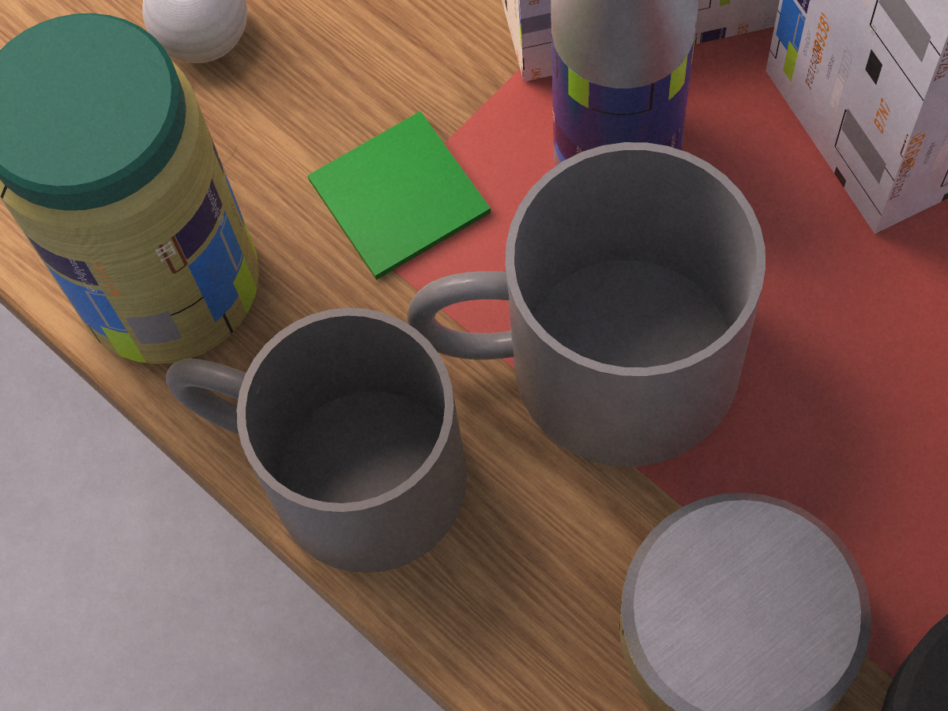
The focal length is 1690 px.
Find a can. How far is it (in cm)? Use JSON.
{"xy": [743, 609], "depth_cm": 57.7}
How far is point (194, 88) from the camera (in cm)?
70.9
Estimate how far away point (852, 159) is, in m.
0.65
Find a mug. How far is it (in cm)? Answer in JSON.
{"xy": [619, 298], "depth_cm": 65.7}
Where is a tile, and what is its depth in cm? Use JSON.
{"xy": [399, 194], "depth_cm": 68.0}
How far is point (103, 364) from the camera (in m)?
0.66
